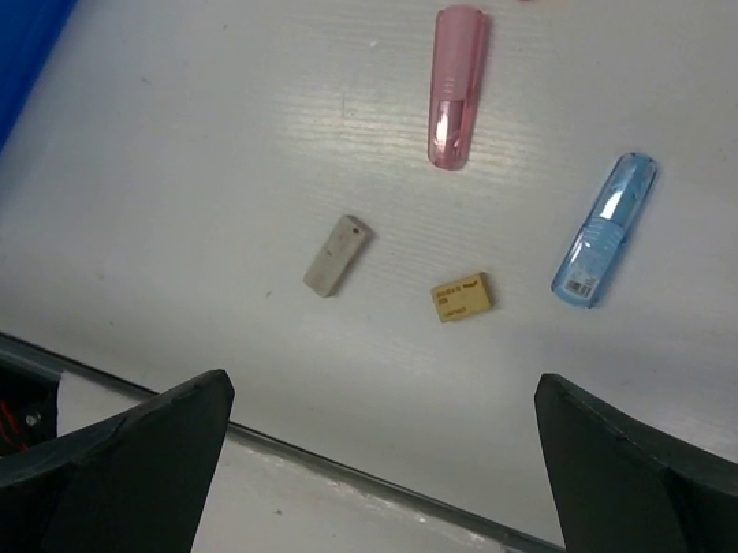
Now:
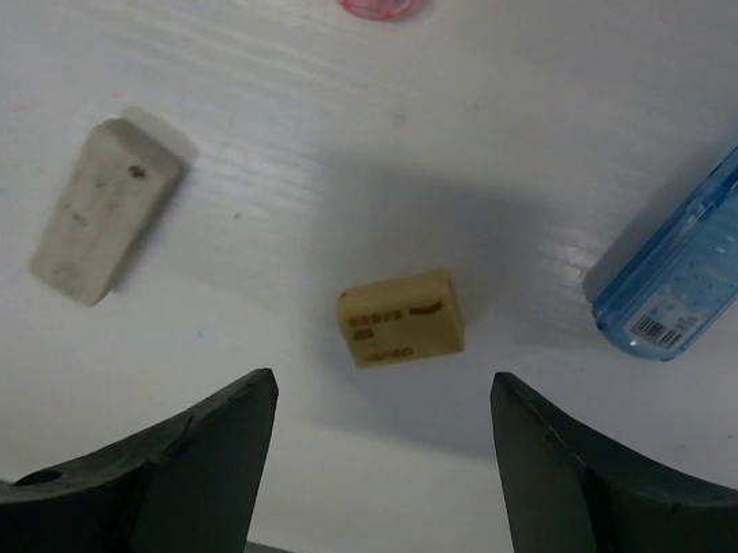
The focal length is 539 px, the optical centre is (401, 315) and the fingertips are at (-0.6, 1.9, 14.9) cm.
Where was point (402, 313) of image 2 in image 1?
[460, 288]
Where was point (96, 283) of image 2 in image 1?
[330, 283]
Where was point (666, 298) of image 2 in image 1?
[577, 268]
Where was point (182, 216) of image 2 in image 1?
[369, 256]
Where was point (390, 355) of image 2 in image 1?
[455, 312]
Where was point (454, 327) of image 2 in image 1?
[485, 293]
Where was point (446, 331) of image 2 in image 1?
[481, 296]
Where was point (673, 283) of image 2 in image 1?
[578, 261]
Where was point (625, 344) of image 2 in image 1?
[565, 297]
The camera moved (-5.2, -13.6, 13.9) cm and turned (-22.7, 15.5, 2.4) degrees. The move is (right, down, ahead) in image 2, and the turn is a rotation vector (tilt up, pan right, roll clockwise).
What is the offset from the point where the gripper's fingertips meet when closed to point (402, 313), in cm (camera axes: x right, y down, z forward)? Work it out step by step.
Match in image 1: (460, 288)
Lens distortion: small
Corrected for the turn = (460, 288) rotated by (22.7, -15.5, -2.4) degrees = (303, 55)
Disparity in y = 55 − 313 = -258 px
Pixels from centre = 55 − 315 = -260 px
Depth = (focal length × move down − pixels from centre × move ahead) ÷ disparity = (539 × (-13.6) − (-260) × 13.9) ÷ (-258) = (-7330.4 − (-3614)) ÷ (-258) = -3716.4 ÷ (-258) = 14.4 cm
Right of the camera = (x − centre x) × depth ÷ focal length = (402 − 401) × 14.4 ÷ 539 = 0.0 cm
Down from the camera = (y − centre y) × depth ÷ focal length = (313 − 315) × 14.4 ÷ 539 = -0.1 cm
From the fingertips = (right, down, depth) − fingertips = (0.0, -0.1, 14.4) − (-0.6, 1.9, 14.9) = (0.6, -2.0, -0.5) cm
Between the fingers? maybe
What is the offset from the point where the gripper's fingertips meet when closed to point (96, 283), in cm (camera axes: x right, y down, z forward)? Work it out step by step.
Match in image 1: (330, 283)
Lens distortion: small
Corrected for the turn = (330, 283) rotated by (22.7, -15.5, -2.4) degrees = (145, 44)
Disparity in y = 44 − 283 = -239 px
Pixels from centre = 44 − 315 = -271 px
Depth = (focal length × move down − pixels from centre × move ahead) ÷ disparity = (539 × (-13.6) − (-271) × 13.9) ÷ (-239) = (-7330.4 − (-3766.9)) ÷ (-239) = -3563.5 ÷ (-239) = 14.9 cm
Right of the camera ≈ -8.6 cm
Down from the camera ≈ -0.9 cm
From the fingertips = (right, down, depth) − fingertips = (-8.6, -0.9, 14.9) − (-0.6, 1.9, 14.9) = (-8.0, -2.8, 0.0) cm
Between the fingers? no
